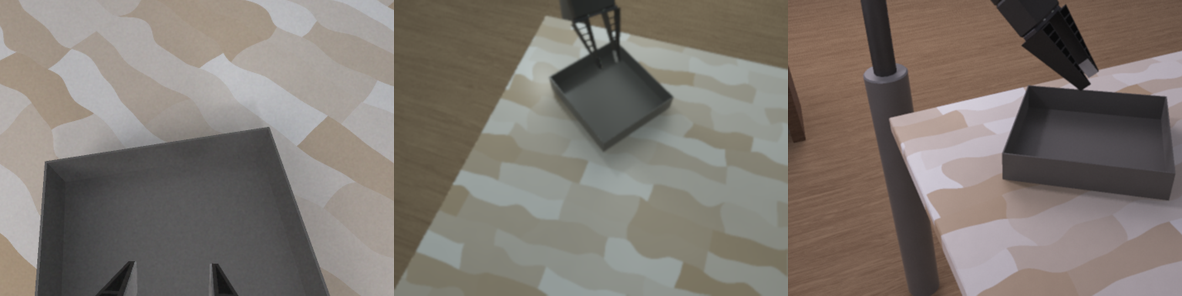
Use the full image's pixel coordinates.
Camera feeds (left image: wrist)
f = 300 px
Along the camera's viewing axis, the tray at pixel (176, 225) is 0.28 meters out.
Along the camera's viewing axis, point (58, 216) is 0.27 meters out.
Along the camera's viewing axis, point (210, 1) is 0.45 meters out.
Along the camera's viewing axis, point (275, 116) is 0.35 meters out.
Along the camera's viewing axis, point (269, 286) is 0.26 meters out.
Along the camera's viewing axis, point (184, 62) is 0.39 meters out.
